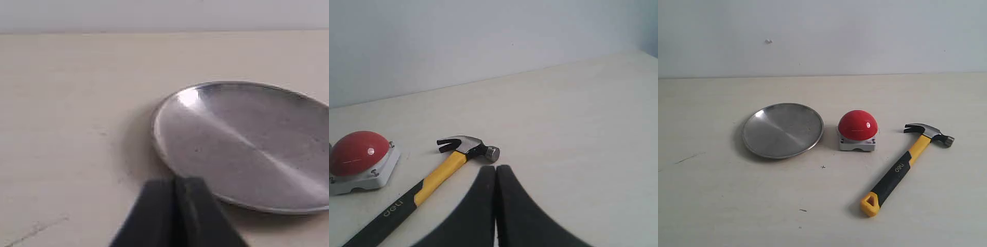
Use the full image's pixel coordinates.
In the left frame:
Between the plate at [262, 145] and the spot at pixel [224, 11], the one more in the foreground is the plate at [262, 145].
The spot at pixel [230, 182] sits 45 centimeters from the camera.
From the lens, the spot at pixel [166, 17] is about 69 centimeters away.
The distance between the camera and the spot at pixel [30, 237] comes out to 38 centimeters.
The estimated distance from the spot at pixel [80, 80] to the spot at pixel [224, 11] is 24 centimeters.
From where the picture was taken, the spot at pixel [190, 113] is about 52 centimeters away.
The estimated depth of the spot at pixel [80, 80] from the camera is 58 centimeters.
